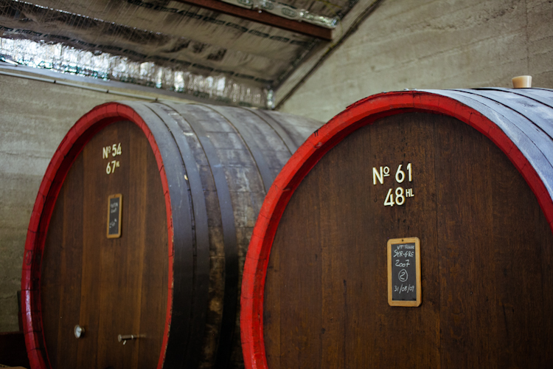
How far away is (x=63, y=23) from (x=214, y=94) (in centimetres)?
173

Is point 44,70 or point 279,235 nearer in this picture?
point 279,235

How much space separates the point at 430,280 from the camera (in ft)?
5.56

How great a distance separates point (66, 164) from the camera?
11.4ft

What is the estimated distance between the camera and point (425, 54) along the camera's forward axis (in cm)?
485

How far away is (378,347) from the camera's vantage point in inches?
72.7

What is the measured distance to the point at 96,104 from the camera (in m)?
5.22

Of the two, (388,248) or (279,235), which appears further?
(279,235)

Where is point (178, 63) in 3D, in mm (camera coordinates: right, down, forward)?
(-1038, -1288, 5594)

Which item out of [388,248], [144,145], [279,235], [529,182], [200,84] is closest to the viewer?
[529,182]

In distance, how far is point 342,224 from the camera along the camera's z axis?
6.61ft

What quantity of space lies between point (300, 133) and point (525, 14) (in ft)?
7.23

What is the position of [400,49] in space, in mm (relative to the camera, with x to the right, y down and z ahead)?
(1192, -1305, 5082)

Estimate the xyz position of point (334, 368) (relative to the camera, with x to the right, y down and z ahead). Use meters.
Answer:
(0.22, 0.70, 1.99)

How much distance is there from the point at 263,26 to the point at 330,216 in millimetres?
3820

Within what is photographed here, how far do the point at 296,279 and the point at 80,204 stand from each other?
1770 millimetres

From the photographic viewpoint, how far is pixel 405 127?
1.82m

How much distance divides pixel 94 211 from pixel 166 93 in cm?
267

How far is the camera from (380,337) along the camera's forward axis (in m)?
1.84

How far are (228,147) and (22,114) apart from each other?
2.90 m

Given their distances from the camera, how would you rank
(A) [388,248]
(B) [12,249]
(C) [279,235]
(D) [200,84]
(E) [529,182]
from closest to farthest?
(E) [529,182] < (A) [388,248] < (C) [279,235] < (B) [12,249] < (D) [200,84]

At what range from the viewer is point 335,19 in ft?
18.6

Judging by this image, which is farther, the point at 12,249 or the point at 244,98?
the point at 244,98
